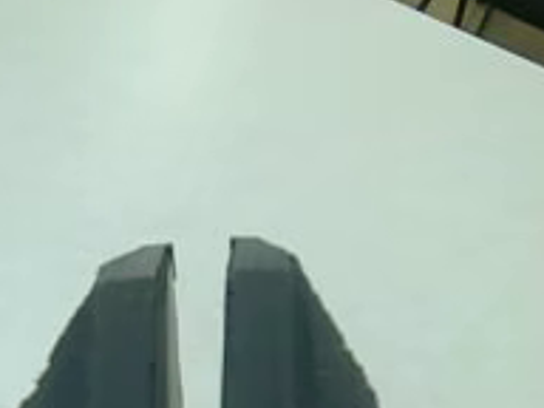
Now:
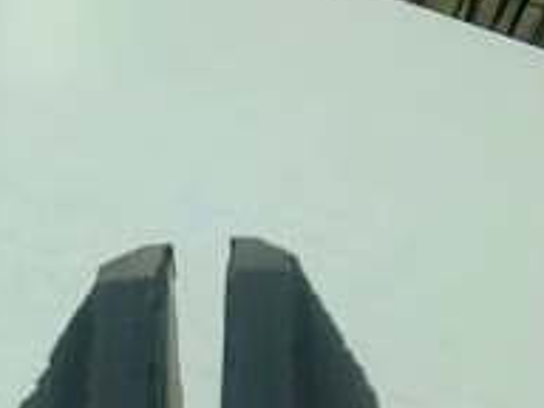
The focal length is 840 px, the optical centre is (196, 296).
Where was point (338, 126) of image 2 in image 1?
[511, 206]
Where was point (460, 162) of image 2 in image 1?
out of view
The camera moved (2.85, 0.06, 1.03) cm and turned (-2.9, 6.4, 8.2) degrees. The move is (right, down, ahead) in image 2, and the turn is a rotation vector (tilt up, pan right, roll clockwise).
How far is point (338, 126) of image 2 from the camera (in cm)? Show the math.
In image 1: (511, 206)
Lens distortion: small
With the camera's turn undone = (511, 206) rotated by (2.9, -6.4, -8.2) degrees = (392, 130)
Shift in x = 392 − 338 = 54 px
Pixels from centre = 392 − 196 = 196 px
Depth = (focal length × move right − pixels from centre × move ahead) ÷ shift = (840 × 2.85 − 196 × 1.03) ÷ 54 = (2394 − 201.88) ÷ 54 = 2192.12 ÷ 54 = 40.6 cm
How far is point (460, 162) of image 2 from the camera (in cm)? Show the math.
In image 1: out of view, so can't triangulate
Depth ≈ 40.5 cm
